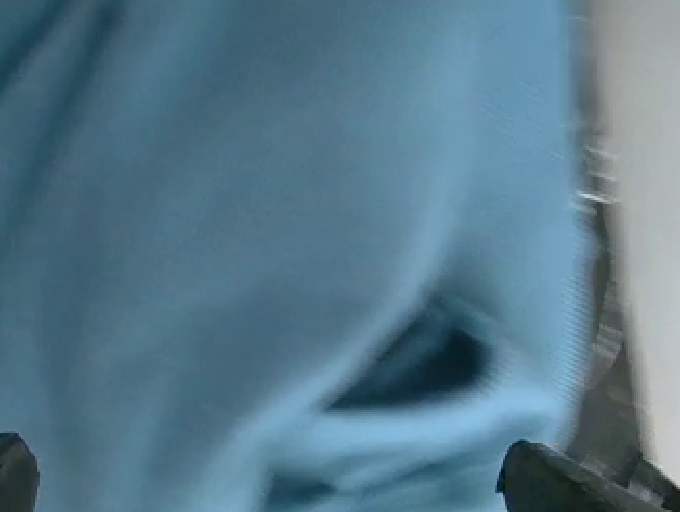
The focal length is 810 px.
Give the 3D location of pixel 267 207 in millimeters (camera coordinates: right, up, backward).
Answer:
(-14, 9, -152)

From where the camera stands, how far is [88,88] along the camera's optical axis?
6.10 inches

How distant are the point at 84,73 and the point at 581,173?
0.158 metres

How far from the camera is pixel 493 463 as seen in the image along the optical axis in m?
0.231

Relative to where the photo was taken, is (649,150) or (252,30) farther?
(649,150)

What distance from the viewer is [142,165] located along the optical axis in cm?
15.2

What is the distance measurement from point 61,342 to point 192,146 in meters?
0.048

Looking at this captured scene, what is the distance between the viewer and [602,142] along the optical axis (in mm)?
250

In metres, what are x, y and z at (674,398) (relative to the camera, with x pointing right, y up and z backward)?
(0.119, -0.051, -0.293)

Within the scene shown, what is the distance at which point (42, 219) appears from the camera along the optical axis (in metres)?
0.160

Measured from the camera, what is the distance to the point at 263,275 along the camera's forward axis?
0.510 feet

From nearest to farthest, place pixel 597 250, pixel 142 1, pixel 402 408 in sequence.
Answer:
pixel 142 1 → pixel 402 408 → pixel 597 250

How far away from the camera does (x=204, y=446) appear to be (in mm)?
157

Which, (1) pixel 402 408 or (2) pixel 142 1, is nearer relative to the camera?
(2) pixel 142 1

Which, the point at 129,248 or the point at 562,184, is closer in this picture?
the point at 129,248

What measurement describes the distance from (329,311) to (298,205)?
0.022 m

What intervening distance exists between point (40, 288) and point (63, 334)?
0.011m

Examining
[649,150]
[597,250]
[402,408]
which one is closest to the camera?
[402,408]

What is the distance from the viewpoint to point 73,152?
155 millimetres

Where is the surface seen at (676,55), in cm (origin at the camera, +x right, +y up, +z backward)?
(7.8, 4.6, -20.0)

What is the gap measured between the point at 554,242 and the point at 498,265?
0.017 metres

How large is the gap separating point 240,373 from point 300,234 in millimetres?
30

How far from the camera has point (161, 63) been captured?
0.150 metres
